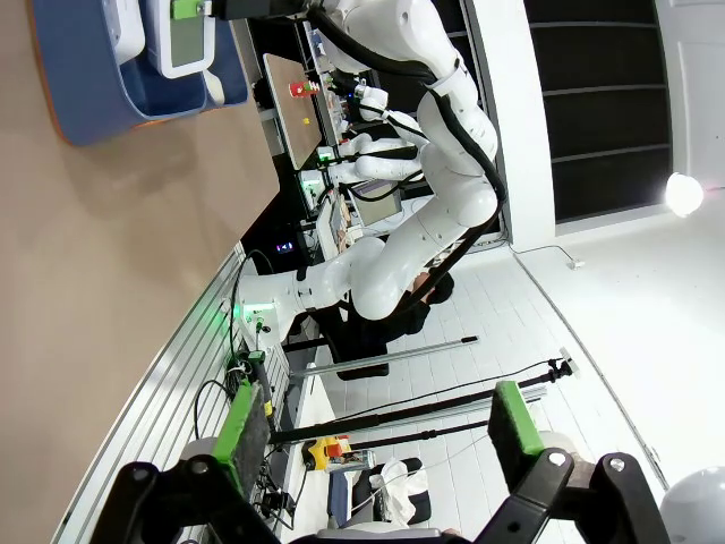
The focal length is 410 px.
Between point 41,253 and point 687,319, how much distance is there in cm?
373.5

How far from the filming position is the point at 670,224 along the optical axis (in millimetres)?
3754

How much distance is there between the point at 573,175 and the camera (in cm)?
405.7

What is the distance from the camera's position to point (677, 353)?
7.739 ft

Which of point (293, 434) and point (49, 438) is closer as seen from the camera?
point (49, 438)

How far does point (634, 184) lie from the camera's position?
13.393 feet

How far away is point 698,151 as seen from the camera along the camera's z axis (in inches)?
135.28

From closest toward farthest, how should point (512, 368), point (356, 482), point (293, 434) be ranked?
point (293, 434) → point (356, 482) → point (512, 368)

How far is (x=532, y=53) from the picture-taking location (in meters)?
3.489

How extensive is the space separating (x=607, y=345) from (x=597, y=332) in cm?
16.9

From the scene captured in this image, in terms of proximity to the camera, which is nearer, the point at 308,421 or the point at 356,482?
the point at 308,421

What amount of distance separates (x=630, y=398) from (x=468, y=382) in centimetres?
119.3

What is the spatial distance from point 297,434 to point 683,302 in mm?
3500

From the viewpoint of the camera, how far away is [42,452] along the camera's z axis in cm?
22.4

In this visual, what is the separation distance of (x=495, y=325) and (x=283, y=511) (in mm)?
2841

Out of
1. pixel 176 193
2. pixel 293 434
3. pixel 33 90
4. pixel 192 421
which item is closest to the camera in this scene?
pixel 33 90

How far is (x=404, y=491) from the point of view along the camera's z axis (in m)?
2.052

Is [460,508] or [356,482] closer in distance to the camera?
[356,482]

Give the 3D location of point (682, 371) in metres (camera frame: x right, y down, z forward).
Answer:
(2.272, 0.659, 2.219)

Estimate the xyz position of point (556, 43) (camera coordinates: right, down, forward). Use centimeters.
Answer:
(203.3, -244.3, 344.9)

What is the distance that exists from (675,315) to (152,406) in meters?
3.579

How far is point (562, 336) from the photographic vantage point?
117.42 inches

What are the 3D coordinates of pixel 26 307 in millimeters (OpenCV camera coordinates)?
(-265, 23, 247)
